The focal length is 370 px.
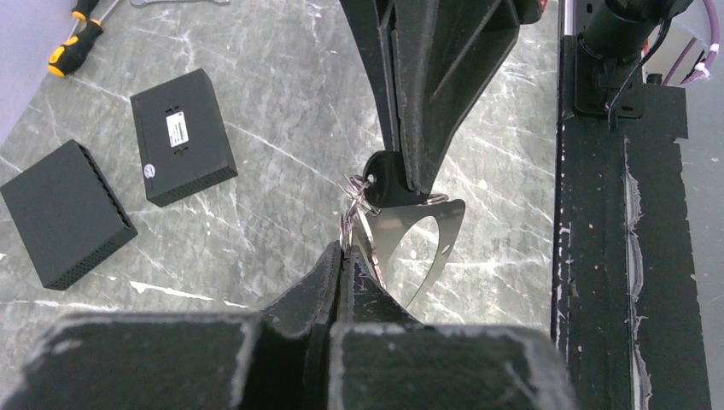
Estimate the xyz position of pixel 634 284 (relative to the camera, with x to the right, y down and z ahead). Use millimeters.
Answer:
(252, 71, 336)

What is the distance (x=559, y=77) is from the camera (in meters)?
0.439

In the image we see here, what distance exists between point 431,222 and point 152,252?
0.311m

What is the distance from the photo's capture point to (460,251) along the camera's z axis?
0.371 m

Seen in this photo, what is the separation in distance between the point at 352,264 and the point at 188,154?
375 millimetres

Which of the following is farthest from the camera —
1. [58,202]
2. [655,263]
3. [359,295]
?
[58,202]

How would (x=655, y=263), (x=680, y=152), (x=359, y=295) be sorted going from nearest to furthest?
(x=359, y=295)
(x=655, y=263)
(x=680, y=152)

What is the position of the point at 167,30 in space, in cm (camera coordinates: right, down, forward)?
(-28.8, -26.4, 54.4)

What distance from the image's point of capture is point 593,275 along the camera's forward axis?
346 millimetres

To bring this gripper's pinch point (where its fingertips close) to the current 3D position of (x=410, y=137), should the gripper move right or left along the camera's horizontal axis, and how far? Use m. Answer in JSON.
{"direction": "right", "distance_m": 0.025}

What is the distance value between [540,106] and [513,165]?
3.32 inches

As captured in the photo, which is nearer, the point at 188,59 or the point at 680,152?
the point at 680,152

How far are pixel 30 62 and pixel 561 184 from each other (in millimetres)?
719

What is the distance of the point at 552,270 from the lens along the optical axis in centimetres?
35.5

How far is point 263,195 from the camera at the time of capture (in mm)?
421

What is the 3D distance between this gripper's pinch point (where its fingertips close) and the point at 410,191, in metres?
0.037

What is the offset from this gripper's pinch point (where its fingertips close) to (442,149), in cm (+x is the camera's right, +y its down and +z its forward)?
(4.0, -4.2, 0.5)

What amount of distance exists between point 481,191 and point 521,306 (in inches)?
4.76

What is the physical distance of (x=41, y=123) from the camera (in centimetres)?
50.4

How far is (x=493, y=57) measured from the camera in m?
0.153

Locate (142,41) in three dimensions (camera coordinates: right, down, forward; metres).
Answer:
(-0.325, -0.246, 0.542)

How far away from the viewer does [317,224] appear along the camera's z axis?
0.400 meters

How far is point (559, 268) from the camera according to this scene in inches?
13.88

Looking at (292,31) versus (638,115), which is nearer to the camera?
(638,115)

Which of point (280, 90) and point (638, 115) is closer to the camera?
point (638, 115)

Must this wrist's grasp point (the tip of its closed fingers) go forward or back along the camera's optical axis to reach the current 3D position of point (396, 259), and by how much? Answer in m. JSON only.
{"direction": "forward", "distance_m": 0.225}

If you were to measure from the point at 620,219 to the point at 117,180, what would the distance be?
1.863 feet
